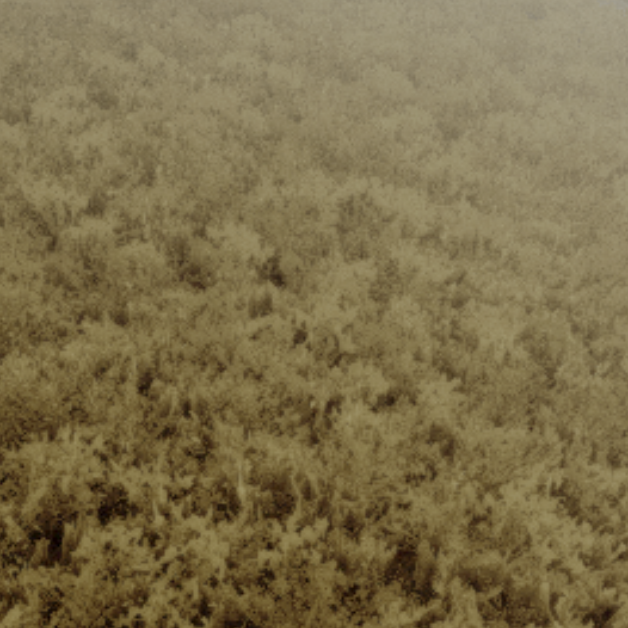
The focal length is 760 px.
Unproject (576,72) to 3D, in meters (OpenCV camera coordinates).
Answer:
(4.17, -3.76, 12.20)

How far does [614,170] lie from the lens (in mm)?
10309

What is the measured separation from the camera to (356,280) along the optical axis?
6776 millimetres

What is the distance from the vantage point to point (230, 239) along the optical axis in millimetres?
7261

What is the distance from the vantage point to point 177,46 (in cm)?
1140

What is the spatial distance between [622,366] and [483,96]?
19.1ft

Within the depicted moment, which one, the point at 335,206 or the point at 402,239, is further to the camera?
the point at 335,206

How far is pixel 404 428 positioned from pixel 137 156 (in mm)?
4788

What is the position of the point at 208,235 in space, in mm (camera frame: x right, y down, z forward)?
(-985, -728, 7425)

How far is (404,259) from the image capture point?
7277 mm

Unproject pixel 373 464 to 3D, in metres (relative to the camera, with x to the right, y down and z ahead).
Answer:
(0.44, 1.10, 5.47)

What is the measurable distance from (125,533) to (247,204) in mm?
3924

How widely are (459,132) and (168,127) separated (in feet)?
14.3

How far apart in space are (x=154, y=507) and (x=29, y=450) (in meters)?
0.84

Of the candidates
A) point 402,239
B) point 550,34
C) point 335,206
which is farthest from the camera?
point 550,34

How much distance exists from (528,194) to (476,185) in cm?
65

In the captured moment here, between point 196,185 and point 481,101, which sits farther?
point 481,101

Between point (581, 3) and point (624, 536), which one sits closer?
point (624, 536)

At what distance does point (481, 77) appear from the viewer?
11.1 m

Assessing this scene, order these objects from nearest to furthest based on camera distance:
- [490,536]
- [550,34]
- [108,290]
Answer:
1. [490,536]
2. [108,290]
3. [550,34]

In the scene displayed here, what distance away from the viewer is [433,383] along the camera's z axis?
6.07 m

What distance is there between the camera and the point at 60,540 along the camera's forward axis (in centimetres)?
503

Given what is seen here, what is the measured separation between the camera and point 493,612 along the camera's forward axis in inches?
192
